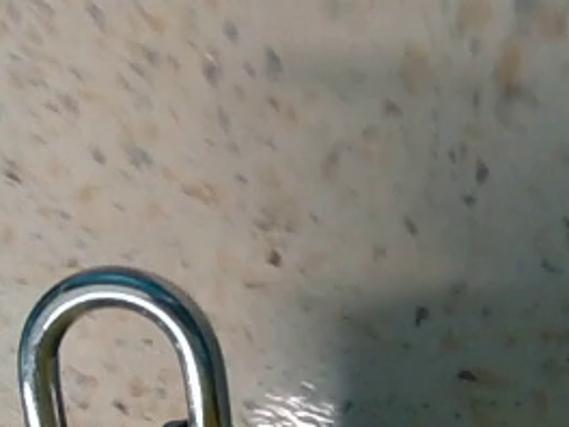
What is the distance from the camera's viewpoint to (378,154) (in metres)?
0.106

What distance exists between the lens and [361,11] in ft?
0.345

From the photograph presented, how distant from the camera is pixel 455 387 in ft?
0.338

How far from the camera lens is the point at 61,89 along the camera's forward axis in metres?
0.134

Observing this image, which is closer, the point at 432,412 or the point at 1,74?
the point at 432,412

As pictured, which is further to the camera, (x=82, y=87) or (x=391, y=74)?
(x=82, y=87)

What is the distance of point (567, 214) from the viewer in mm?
94

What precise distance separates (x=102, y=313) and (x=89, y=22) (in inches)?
1.78

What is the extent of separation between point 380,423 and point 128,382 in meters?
0.045

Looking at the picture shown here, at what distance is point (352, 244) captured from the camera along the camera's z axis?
109mm

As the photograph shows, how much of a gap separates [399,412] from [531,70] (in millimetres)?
44

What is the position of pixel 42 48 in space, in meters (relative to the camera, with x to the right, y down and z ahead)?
(-0.039, -0.026, 0.135)

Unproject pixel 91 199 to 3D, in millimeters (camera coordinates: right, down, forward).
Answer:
(-31, -2, 133)

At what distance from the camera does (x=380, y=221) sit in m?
0.106

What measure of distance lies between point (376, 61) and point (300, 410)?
48mm

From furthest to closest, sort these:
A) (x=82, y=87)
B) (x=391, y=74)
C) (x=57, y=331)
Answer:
(x=82, y=87)
(x=391, y=74)
(x=57, y=331)

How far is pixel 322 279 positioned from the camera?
11.2 cm

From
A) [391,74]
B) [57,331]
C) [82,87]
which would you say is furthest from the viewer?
[82,87]

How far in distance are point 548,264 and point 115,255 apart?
2.61 inches

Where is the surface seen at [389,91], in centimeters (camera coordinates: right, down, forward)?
(1.2, -1.4, 10.4)

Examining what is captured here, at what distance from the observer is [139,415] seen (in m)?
0.133

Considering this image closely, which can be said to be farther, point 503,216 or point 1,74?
point 1,74

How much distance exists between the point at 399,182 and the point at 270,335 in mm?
29
